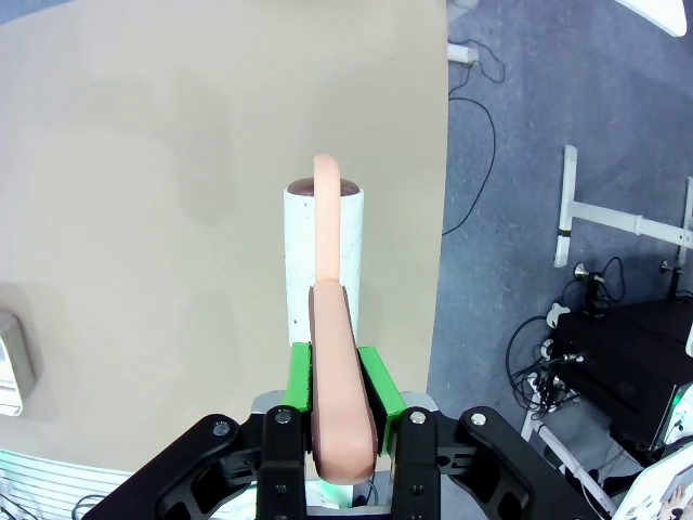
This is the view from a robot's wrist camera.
- the pink-handled lint roller @ <319, 254> camera depth: 179 millimeters
- the point at <652, 333> ↔ the pink-handled lint roller @ <319, 254> distance: 1618 millimeters
- distance from the point at <629, 353> to the point at <554, 374>: 557 millimeters
- the point at <652, 333> distance from lens: 1208 millimeters
- the point at <554, 374> depth value: 1590 millimeters
- range to the point at <184, 261>: 384 millimeters
- the point at <629, 353>/the point at <528, 400> closer to camera: the point at <629, 353>
